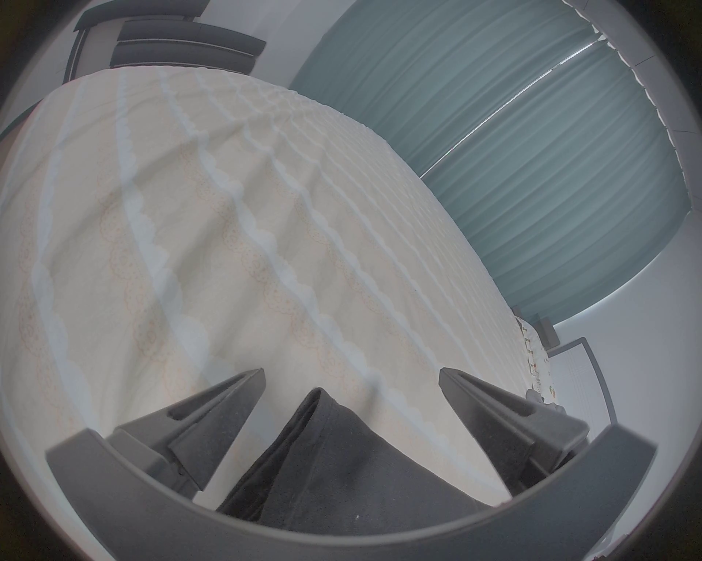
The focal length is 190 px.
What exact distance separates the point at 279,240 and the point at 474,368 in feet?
1.121

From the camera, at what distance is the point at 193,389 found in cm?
6.8

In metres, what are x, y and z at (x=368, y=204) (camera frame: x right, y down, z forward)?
(0.031, -0.121, 0.289)

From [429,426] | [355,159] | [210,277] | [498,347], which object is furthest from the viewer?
[498,347]

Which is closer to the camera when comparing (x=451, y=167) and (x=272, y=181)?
(x=272, y=181)

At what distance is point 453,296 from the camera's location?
1.111ft

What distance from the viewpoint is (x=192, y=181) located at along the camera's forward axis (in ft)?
0.378

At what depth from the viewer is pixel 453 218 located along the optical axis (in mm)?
1288

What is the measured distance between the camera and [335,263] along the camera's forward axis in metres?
0.176

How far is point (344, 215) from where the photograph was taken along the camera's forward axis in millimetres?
226

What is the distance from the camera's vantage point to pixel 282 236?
148 millimetres

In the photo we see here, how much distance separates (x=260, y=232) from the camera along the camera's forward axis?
136 millimetres

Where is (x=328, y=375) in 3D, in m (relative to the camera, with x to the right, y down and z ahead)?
(-0.014, 0.064, 0.119)

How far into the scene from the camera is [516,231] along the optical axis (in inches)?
42.72

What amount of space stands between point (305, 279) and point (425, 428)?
0.175m

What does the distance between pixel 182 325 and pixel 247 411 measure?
0.055 meters

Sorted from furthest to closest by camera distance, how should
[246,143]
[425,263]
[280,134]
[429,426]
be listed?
[425,263]
[280,134]
[246,143]
[429,426]

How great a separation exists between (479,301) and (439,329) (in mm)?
357

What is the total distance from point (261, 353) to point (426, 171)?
1553mm

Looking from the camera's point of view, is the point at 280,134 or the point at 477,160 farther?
the point at 477,160

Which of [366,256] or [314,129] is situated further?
[314,129]

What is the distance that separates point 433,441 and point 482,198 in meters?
1.515

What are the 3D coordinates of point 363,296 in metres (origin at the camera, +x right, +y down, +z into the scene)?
(0.013, 0.015, 0.178)
